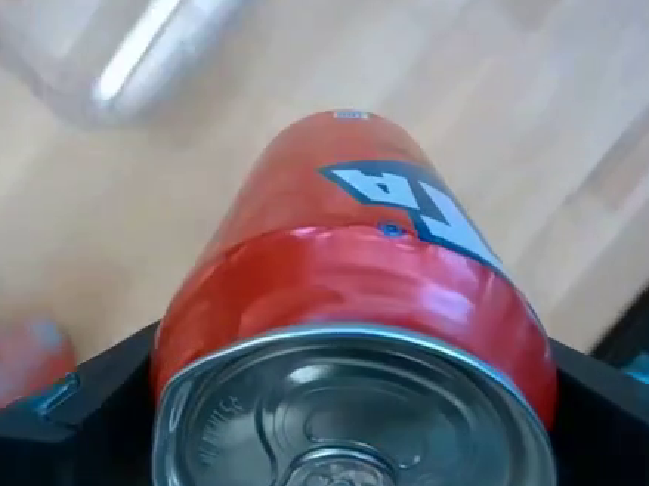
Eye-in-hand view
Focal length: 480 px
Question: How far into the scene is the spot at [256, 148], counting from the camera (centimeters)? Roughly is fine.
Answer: about 29 centimeters

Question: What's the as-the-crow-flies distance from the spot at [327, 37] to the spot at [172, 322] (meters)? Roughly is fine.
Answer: about 0.26 meters

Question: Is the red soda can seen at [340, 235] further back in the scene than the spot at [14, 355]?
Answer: no

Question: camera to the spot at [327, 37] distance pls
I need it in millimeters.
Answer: about 290 millimeters

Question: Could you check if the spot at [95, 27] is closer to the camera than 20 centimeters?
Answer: no

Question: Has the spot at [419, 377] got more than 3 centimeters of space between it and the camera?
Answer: yes

